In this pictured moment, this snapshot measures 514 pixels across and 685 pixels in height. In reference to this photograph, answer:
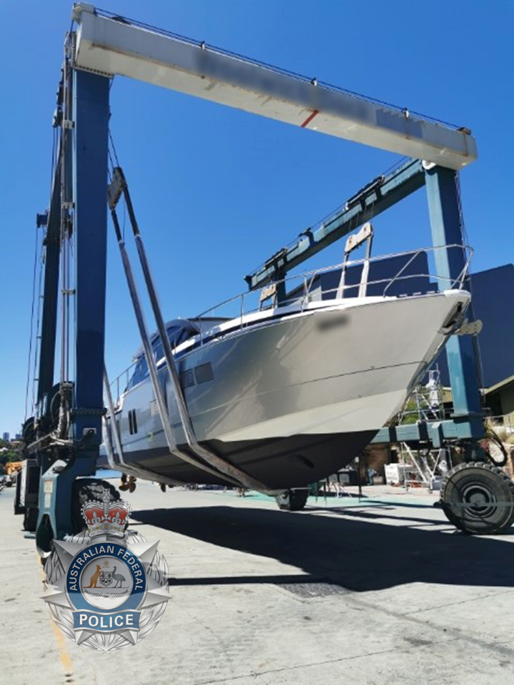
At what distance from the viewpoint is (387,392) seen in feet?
20.6

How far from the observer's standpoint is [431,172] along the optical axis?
10.0 metres

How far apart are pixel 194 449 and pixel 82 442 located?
5.67 feet

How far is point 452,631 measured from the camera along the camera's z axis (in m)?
3.72

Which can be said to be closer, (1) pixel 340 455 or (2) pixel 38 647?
(2) pixel 38 647

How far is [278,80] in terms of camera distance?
8516mm

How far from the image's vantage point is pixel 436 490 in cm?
1548

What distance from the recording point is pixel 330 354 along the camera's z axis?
614 cm

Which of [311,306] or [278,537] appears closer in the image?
[311,306]

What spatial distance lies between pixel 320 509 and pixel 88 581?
8.85m

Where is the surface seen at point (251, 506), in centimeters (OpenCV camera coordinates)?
(-15, 467, 1470)

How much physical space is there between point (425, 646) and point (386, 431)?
6427 mm

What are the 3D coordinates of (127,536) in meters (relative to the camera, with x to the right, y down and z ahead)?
(-1.41, 2.11, 5.62)

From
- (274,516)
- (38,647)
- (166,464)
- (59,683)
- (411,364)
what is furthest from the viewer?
(274,516)

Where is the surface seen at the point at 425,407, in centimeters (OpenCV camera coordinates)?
(399, 154, 1218)

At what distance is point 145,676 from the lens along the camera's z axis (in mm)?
3076

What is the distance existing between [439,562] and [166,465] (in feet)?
16.7

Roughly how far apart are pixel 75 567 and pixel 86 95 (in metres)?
6.14

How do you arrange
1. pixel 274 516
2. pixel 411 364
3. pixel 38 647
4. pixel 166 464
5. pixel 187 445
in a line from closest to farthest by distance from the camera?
pixel 38 647 → pixel 411 364 → pixel 187 445 → pixel 166 464 → pixel 274 516

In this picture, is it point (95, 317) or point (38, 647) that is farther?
point (95, 317)

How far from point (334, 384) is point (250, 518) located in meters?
6.37

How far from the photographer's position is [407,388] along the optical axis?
6398 millimetres

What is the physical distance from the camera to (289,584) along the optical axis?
17.4ft
